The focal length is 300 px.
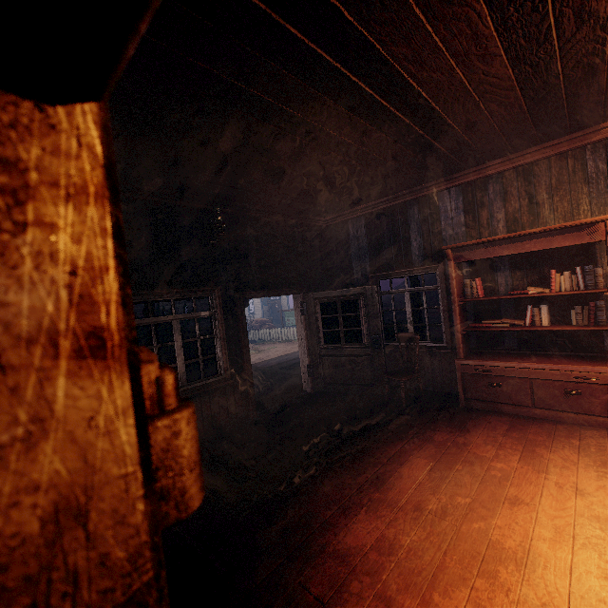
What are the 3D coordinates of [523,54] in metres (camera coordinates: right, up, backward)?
(1.88, 2.14, -2.61)

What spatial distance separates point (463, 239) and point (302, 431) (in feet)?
14.1

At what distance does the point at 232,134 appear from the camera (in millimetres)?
3318

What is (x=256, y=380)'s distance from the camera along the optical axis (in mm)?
8211

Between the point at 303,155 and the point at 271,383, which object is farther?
the point at 271,383

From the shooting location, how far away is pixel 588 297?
14.3 ft

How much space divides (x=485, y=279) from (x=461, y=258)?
2.19 ft

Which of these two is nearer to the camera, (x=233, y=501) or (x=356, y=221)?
(x=233, y=501)

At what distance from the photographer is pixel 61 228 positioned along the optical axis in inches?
8.4

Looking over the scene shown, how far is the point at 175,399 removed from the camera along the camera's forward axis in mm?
292

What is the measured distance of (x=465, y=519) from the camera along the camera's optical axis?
105 inches

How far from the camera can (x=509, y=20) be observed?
7.34 ft

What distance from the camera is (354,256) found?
22.8 feet

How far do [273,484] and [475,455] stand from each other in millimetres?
2414

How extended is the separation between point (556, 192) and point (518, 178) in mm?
567

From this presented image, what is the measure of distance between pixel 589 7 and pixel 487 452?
4.19m

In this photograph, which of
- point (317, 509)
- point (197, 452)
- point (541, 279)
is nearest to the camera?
point (197, 452)

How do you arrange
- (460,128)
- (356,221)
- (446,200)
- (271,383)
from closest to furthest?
(460,128), (446,200), (356,221), (271,383)

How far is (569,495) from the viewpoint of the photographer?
2814 mm

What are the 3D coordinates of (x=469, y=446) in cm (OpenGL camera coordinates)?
(208, -179, -382)

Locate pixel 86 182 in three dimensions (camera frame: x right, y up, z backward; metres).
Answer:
(-0.16, 0.09, -0.23)

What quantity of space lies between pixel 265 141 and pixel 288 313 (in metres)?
20.6

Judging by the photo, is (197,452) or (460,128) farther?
(460,128)
